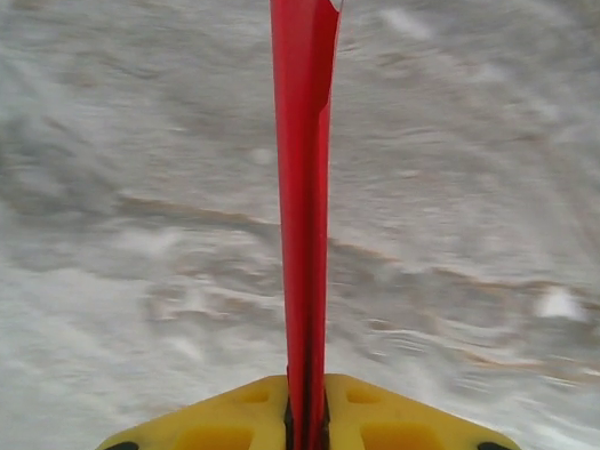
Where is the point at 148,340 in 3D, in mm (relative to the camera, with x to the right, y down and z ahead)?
(-86, 65, 251)

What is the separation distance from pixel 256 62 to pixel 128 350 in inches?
7.20

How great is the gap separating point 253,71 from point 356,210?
104 mm

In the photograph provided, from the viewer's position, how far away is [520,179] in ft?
0.80

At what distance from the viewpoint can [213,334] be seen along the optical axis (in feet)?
0.81

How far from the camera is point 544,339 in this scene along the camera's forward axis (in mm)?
232

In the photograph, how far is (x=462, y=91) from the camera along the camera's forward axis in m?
0.25

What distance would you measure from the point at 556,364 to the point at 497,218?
81 mm

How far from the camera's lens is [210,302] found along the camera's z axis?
251 mm

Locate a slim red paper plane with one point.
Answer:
(303, 184)

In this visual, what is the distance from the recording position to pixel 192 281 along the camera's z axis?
9.97 inches

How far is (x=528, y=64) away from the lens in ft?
0.83

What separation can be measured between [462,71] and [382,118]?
0.05 m

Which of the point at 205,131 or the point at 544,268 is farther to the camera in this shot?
the point at 205,131

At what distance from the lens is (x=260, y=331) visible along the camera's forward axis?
0.25m

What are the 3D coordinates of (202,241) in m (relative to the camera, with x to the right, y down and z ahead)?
(-0.055, 0.009, 0.256)

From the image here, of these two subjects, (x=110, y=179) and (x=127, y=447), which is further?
(x=110, y=179)

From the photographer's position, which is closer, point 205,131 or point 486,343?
point 486,343
